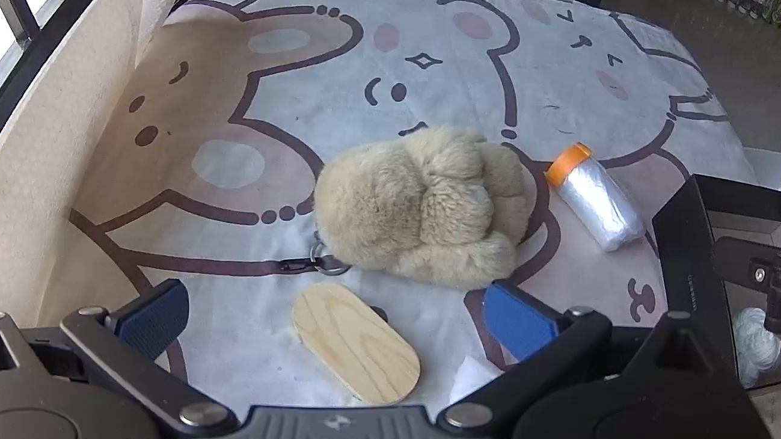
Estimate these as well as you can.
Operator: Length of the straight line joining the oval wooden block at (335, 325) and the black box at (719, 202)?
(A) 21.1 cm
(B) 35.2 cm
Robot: B
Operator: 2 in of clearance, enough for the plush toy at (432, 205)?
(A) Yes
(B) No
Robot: B
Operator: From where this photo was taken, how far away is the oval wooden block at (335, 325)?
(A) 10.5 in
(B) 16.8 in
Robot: A
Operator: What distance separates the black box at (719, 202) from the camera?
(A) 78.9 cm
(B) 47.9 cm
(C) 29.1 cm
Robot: C
